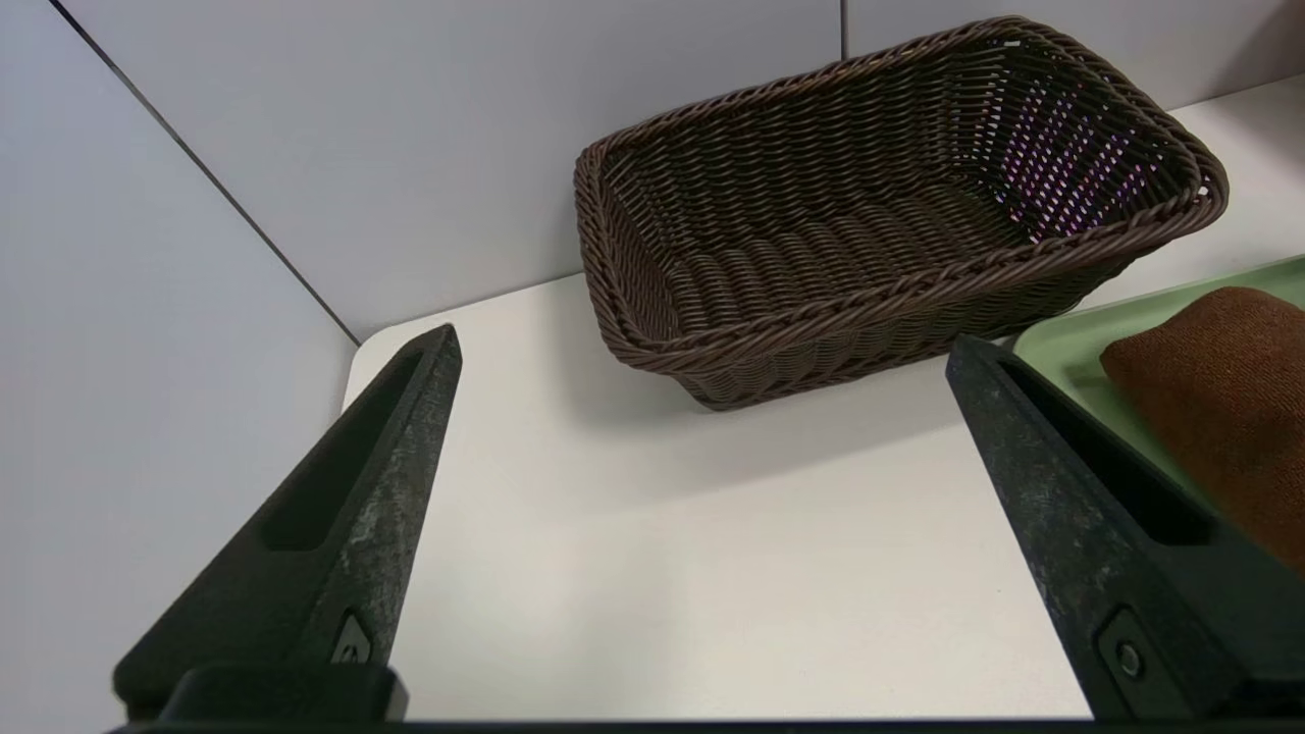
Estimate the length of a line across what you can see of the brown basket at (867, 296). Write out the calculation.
Physical size ≈ 29.6 cm
Edge pixels: (590, 294), (1179, 124)
Apparent size = √((1179 − 590)² + (294 − 124)²) = 613 px
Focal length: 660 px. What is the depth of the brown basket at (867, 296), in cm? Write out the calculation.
Depth = focal length × physical size / apparent size = 660 × 29.6 / 613 = 31.9 cm
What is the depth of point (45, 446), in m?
0.272
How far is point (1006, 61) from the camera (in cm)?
40.1
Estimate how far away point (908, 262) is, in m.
0.418
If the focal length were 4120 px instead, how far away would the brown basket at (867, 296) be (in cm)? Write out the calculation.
Depth = focal length × physical size / apparent size = 4120 × 29.6 / 613 = 198.9 cm
